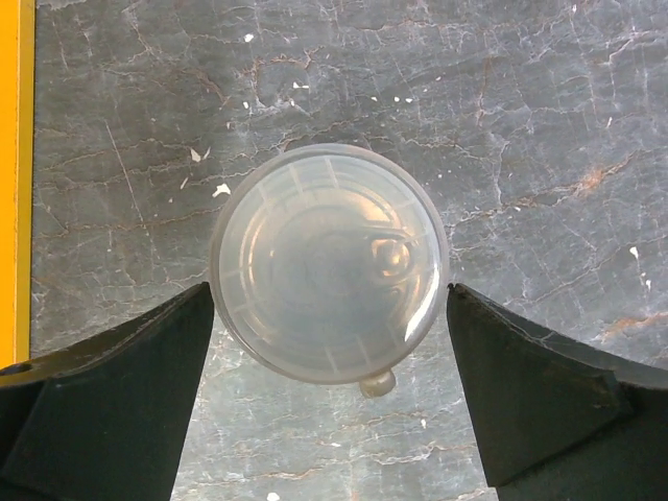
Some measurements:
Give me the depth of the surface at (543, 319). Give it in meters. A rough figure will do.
Close to 0.27 meters.
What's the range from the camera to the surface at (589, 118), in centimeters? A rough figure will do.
Close to 25 centimeters.
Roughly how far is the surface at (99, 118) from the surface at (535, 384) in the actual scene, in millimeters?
approx 256 millimeters
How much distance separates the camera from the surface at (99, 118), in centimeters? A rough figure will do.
Maybe 23 centimeters.
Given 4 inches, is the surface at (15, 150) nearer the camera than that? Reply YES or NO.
NO
